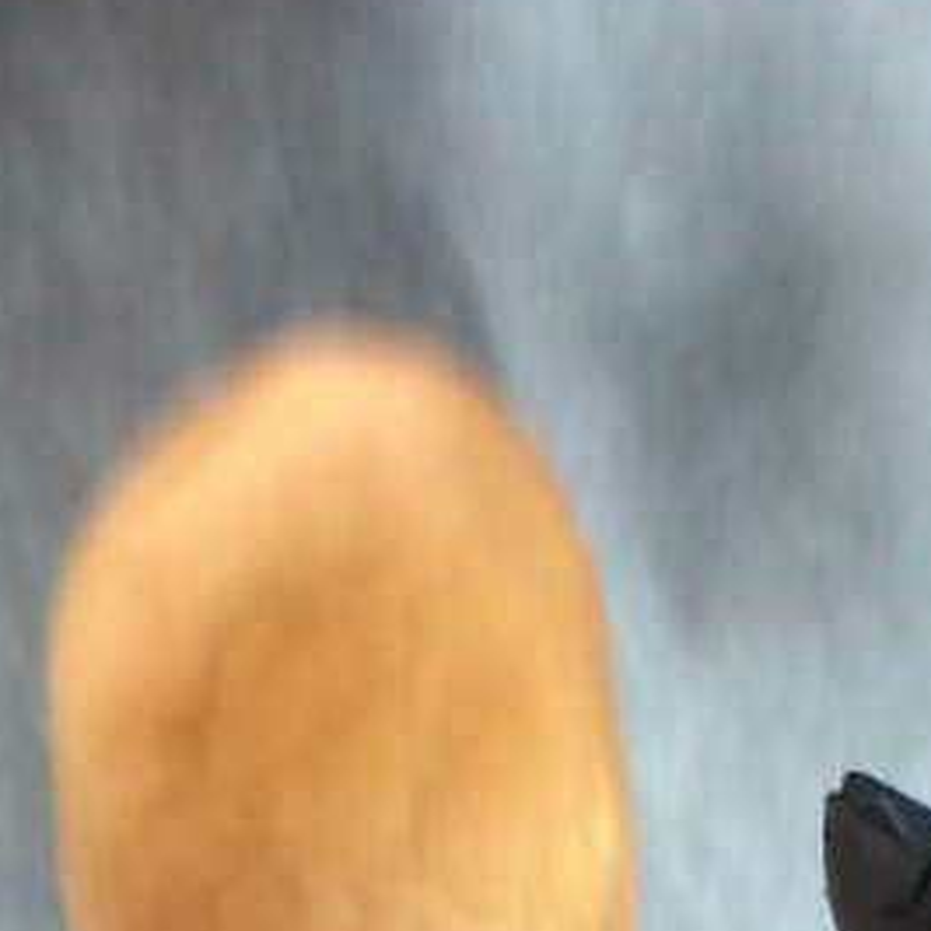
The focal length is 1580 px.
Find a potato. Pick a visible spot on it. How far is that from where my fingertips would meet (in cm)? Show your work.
Where the fingertips would meet: pixel (336, 835), depth ~ 13.3 cm
Potato: pixel (348, 817), depth ~ 13.5 cm
Forward = object depth - fingertip depth = 13.5 - 13.3 = 0.2 cm
Right of the fingertips ~ 0.1 cm
Down from the fingertips ~ -0.1 cm
Distance = sqrt(forward**2 + right**2 + down**2) = sqrt(0.2**2 + 0.1**2 + (-0.1)**2) = 0.2 cm
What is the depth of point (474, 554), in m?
0.14
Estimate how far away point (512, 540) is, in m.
0.14
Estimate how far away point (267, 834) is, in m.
0.14
